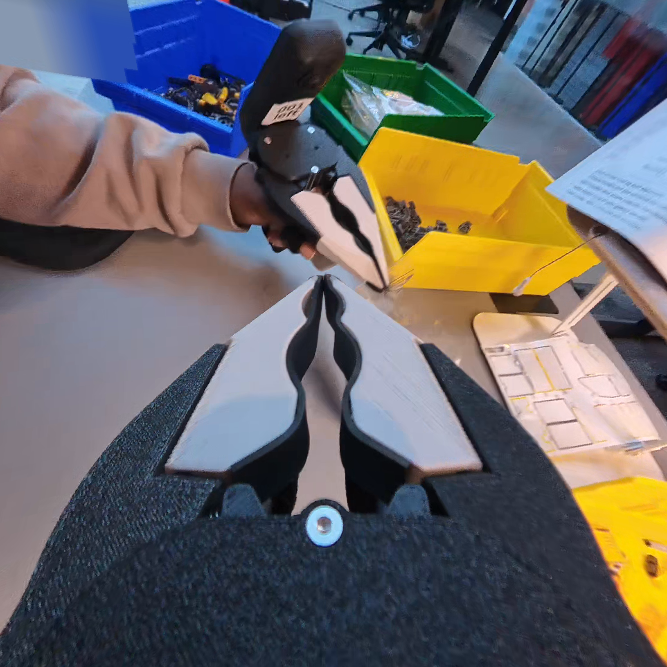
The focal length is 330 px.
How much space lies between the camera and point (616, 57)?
3550mm

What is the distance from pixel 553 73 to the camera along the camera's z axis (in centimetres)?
420.2

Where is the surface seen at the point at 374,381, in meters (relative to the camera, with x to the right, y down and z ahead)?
(0.010, 0.012, 0.084)

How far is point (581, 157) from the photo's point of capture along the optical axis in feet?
10.37

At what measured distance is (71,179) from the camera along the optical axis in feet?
0.94

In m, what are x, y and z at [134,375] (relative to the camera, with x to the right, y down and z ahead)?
(-0.168, 0.034, 0.277)

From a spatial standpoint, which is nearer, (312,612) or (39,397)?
(312,612)

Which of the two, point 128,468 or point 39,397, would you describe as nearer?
point 128,468

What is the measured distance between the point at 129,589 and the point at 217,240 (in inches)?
15.00

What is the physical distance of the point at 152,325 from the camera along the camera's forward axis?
0.998 feet

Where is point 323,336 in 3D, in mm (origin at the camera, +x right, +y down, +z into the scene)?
(-11, 2, 351)

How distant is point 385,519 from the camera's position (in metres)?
0.06

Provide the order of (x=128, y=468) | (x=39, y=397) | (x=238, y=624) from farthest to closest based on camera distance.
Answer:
(x=39, y=397)
(x=128, y=468)
(x=238, y=624)

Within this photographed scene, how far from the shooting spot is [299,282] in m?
0.38

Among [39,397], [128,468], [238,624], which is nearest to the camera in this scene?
[238,624]

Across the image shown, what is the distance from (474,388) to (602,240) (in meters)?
0.31

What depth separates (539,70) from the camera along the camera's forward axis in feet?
14.34

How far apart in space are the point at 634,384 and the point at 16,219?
2.386 feet

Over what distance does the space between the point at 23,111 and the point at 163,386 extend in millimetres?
259

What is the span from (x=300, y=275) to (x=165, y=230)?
6.02 inches

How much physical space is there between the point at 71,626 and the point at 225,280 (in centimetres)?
33.5

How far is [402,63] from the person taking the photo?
0.63m

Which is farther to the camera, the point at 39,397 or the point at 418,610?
the point at 39,397
